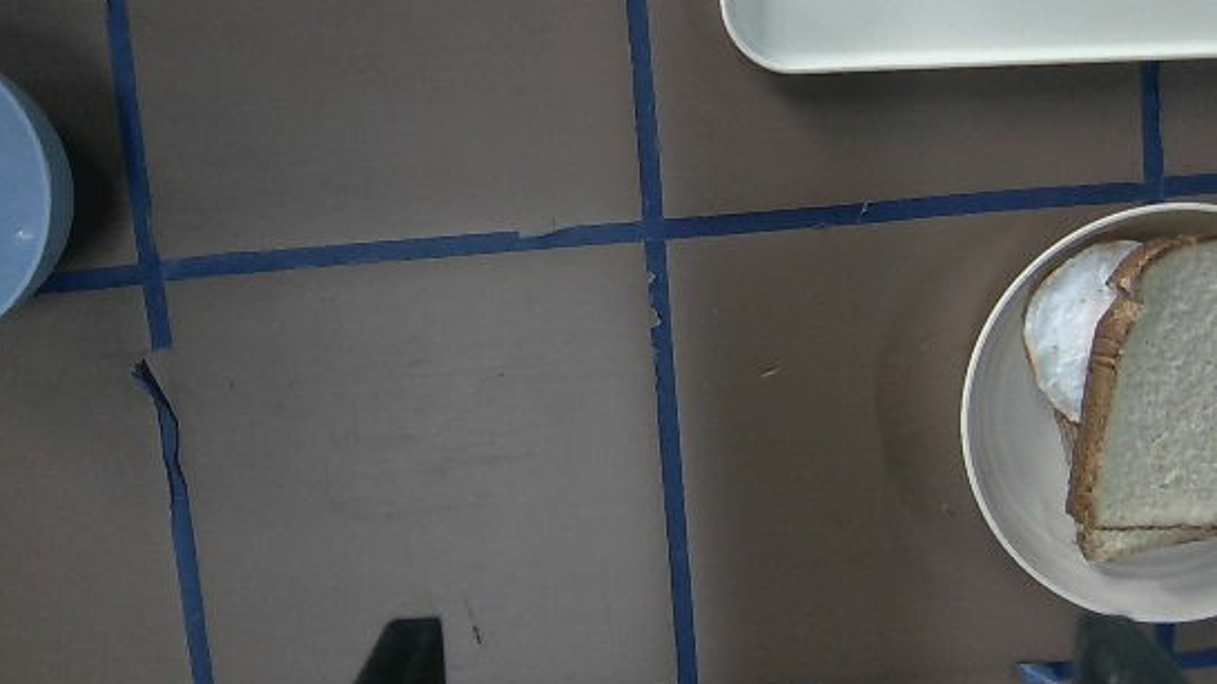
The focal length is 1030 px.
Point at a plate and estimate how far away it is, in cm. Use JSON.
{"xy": [1206, 580], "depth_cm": 50.2}
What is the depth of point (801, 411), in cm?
50.3
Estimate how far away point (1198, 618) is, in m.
0.49
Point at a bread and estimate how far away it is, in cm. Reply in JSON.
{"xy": [1195, 370], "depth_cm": 46.5}
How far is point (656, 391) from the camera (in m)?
0.50
